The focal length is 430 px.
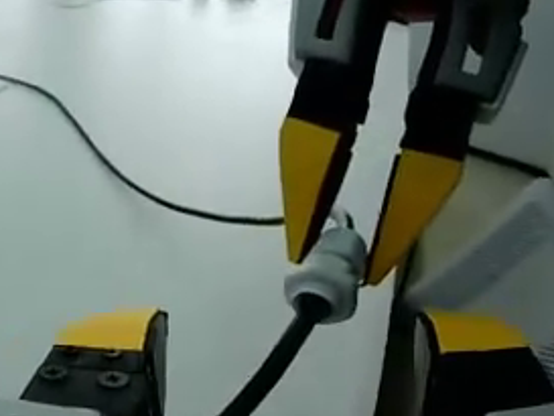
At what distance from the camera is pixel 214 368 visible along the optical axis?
11.52 inches

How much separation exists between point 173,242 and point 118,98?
308 mm

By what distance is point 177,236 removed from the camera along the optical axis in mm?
393

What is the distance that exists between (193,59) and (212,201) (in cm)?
43.6

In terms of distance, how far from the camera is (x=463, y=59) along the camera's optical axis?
132mm

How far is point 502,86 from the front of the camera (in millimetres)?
129

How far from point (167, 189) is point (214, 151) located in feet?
0.337

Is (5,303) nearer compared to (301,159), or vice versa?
(301,159)

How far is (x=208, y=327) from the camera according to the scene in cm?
32.1

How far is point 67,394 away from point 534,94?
2.612 m

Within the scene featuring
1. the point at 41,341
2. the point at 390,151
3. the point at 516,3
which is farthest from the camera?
the point at 390,151

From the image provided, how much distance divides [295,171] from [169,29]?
889mm

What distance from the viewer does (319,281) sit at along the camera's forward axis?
0.130 m

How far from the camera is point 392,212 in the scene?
0.460 ft

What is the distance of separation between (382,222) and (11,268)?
0.309 metres

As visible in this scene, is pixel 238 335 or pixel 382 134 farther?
pixel 382 134

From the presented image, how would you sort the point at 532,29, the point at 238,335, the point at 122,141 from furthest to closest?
the point at 532,29 → the point at 122,141 → the point at 238,335

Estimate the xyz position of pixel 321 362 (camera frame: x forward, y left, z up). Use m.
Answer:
(0.315, -0.033, -0.120)

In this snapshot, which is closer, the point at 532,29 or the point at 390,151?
the point at 390,151

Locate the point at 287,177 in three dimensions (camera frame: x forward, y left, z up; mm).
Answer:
(150, -4, 11)

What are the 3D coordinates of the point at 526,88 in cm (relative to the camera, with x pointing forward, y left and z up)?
(209.3, -143.5, 62.6)

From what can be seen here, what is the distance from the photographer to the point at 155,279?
346 millimetres

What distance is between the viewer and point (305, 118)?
0.484 feet
